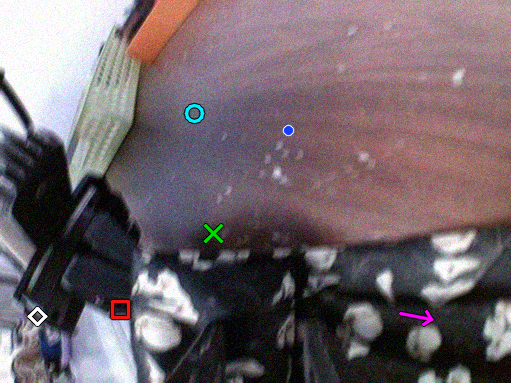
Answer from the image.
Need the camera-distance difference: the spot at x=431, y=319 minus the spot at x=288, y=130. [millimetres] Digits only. -73
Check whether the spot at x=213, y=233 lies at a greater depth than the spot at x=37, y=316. Yes
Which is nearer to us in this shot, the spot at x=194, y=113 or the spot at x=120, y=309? spot at x=120, y=309
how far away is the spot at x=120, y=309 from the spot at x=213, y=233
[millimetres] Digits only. 82
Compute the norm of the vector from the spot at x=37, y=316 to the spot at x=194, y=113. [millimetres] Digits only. 196
